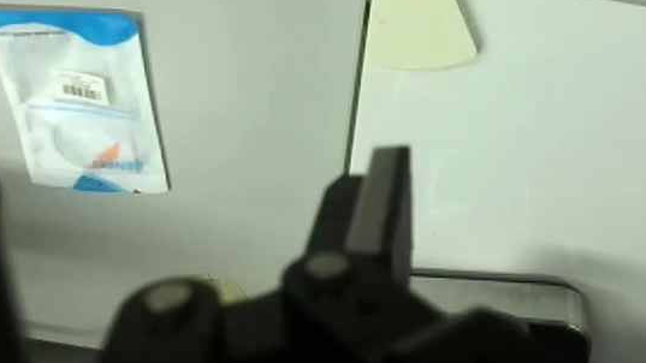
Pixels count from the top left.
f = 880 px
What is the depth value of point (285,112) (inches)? Depth: 32.0 inches.
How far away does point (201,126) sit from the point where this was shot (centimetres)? Around 84.2 centimetres.
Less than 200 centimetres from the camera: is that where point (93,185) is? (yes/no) Yes.
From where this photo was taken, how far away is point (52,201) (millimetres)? 941 millimetres from the camera.
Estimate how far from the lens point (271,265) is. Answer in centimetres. I'd estimate 94.3 centimetres.
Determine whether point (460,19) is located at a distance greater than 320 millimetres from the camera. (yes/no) Yes.
